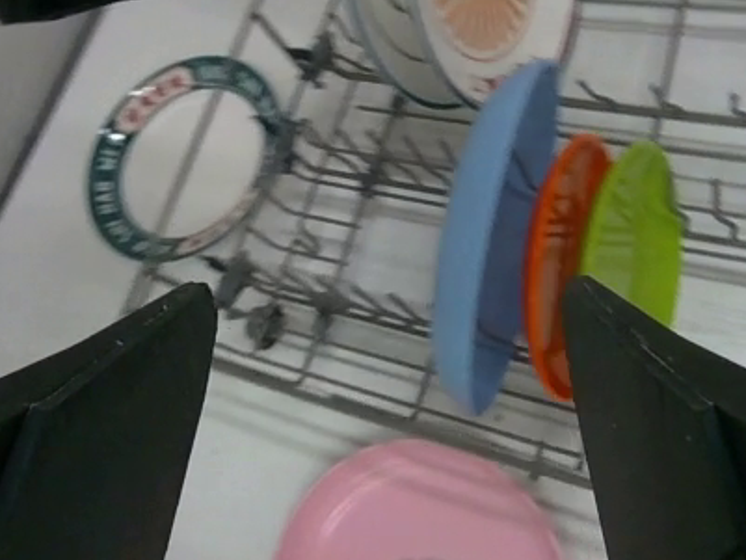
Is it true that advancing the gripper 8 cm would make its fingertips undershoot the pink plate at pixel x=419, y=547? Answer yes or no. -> no
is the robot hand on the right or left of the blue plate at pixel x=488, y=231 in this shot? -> left
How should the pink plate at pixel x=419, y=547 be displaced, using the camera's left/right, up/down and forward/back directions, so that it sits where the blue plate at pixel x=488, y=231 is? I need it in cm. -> 2.7 cm right, 21.2 cm up, 16.3 cm back
